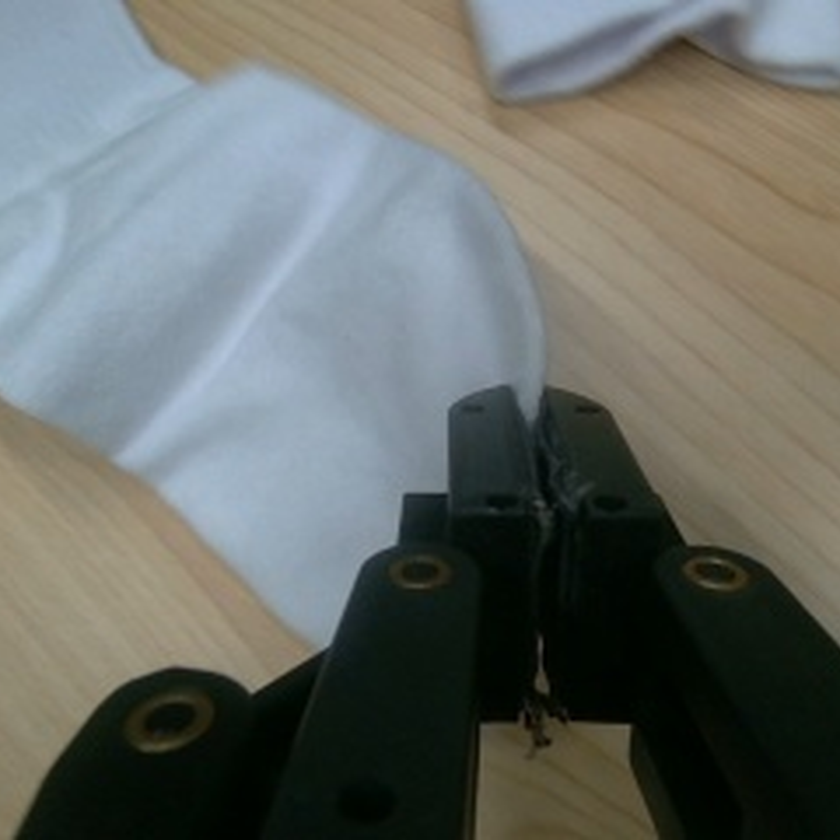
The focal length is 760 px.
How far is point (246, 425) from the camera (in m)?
0.141
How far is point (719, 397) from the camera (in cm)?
14.7
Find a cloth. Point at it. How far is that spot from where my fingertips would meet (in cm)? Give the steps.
Where the fingertips would meet: at (506, 478), depth ≈ 11.2 cm
Cloth: at (215, 271), depth ≈ 15.4 cm
Ahead = object depth - fingertip depth = 15.4 - 11.2 = 4.2 cm
Right of the fingertips ≈ -5.6 cm
Down from the fingertips ≈ -3.9 cm
Total distance = √(ahead² + right² + down²) = √(4.2² + (-5.6)² + (-3.9)²) = 8.0 cm
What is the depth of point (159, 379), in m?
0.151
